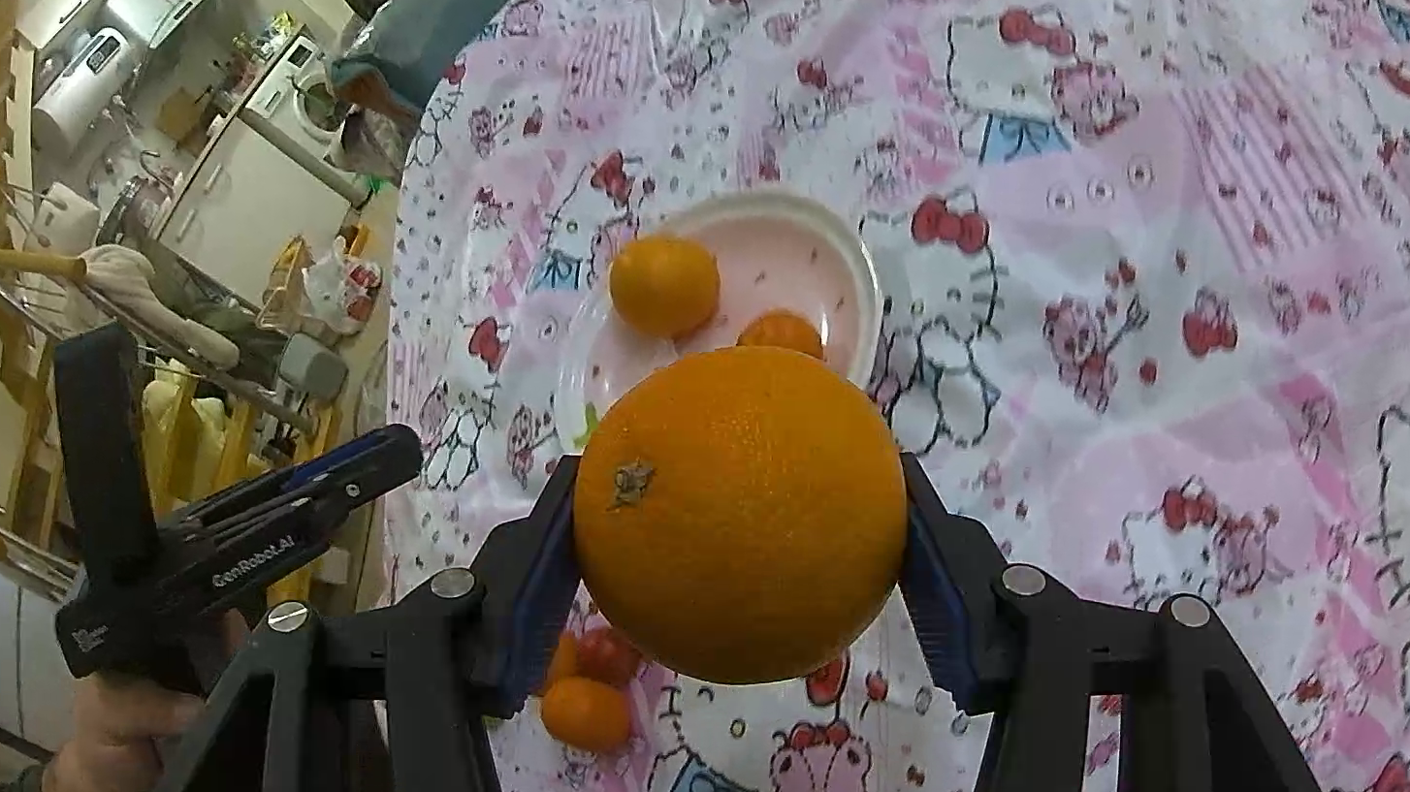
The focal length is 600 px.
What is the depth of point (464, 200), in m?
0.53
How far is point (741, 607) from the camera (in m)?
0.08
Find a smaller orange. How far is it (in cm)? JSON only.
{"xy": [780, 328], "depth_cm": 29.0}
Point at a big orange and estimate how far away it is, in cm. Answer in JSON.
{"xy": [742, 493], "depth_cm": 8.7}
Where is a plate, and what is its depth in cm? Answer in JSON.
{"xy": [785, 253], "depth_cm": 34.6}
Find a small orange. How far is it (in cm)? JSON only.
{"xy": [661, 275], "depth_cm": 32.6}
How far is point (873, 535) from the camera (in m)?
0.09
